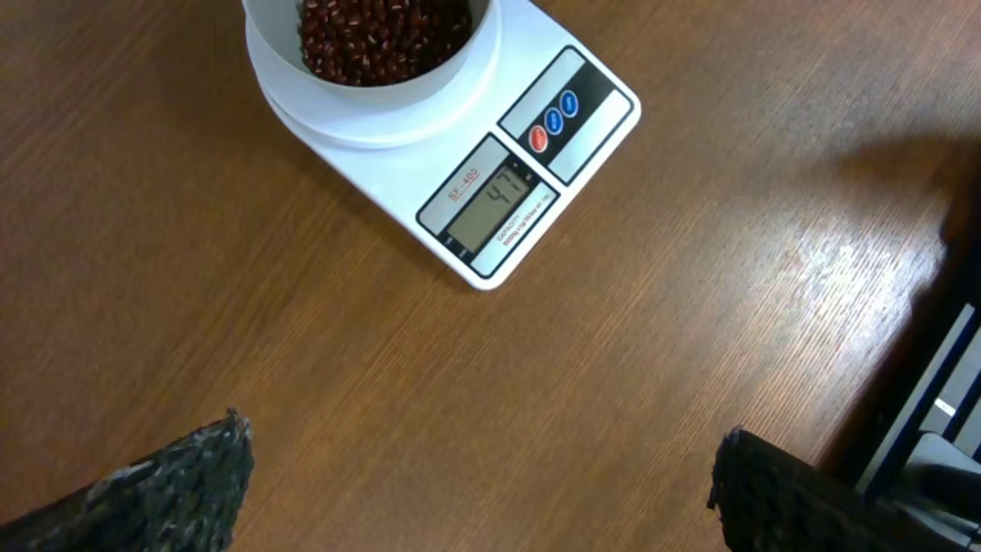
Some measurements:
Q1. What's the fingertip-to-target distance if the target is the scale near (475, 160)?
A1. 21.8 centimetres

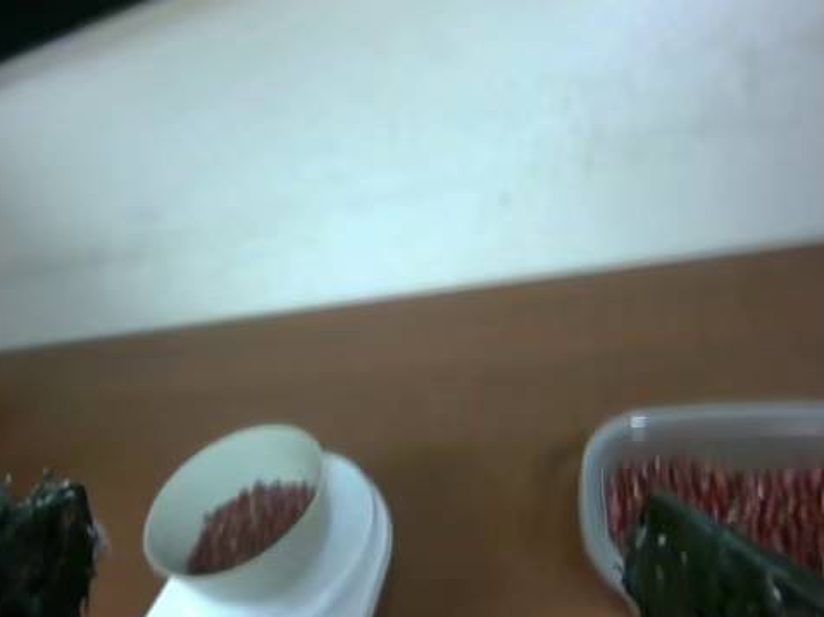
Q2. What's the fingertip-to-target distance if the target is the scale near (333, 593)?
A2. 26.9 centimetres

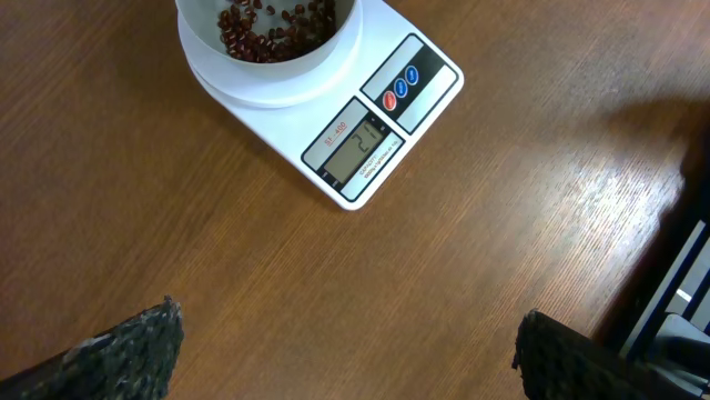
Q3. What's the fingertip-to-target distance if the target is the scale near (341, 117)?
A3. 21.7 centimetres

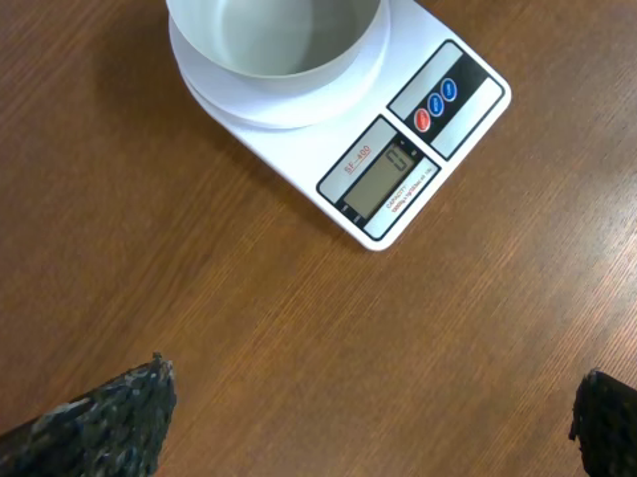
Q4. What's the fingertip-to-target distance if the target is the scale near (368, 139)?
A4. 21.7 centimetres

